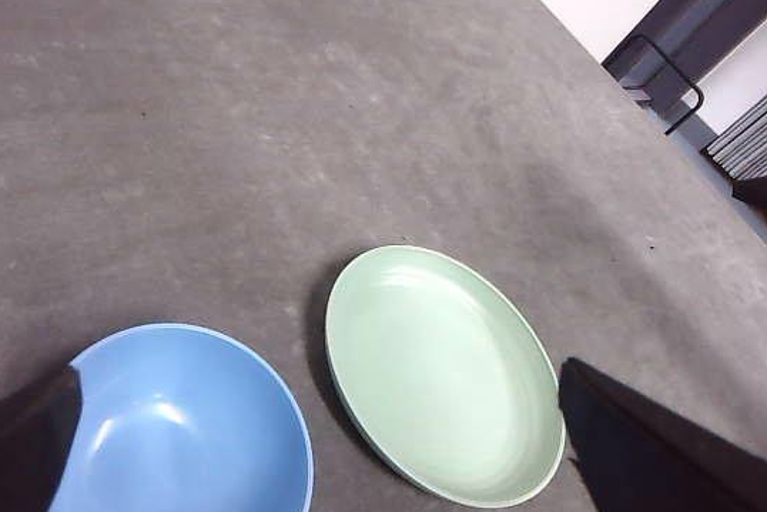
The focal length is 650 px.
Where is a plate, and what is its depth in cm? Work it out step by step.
Pixel: (444, 374)
Edge pixels: (340, 273), (548, 481)
Size in the image = sqrt((548 - 340)^2 + (481 - 273)^2) = 294 px
Actual size ≈ 19.7 cm
Distance from the camera = focal length * actual size / size in the image = 650 * 19.7 / 294 = 43.6 cm
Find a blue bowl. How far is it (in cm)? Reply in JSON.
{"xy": [190, 465], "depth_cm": 35.6}
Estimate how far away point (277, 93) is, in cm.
61.6
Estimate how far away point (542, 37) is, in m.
1.02
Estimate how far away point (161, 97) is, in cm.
53.9
